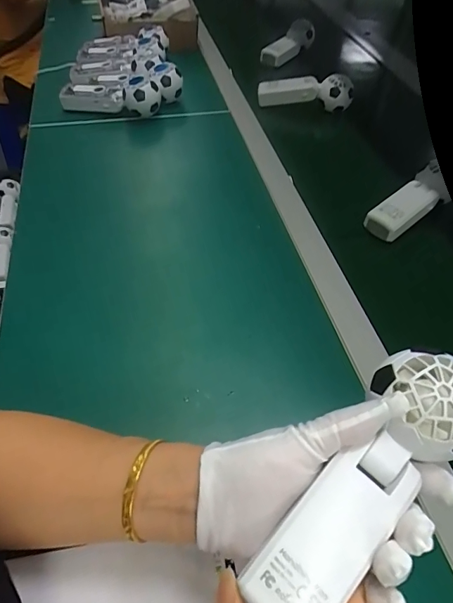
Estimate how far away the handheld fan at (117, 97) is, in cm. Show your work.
Endpoints: (61, 90), (162, 98)
Physical size: about 17.2 cm
Size in pixels = sqrt((162 - 61)^2 + (98 - 90)^2) = 101 px
Focal length: about 390 px
Distance from the camera = focal length * physical size / size in pixels = 390 * 17.2 / 101 = 66.4 cm
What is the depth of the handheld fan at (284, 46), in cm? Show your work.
Endpoints: (265, 65), (312, 24)
Physical size: about 14.0 cm
Size in pixels = sqrt((312 - 265)^2 + (65 - 24)^2) = 62 px
Distance from the camera = focal length * physical size / size in pixels = 390 * 14.0 / 62 = 88.1 cm
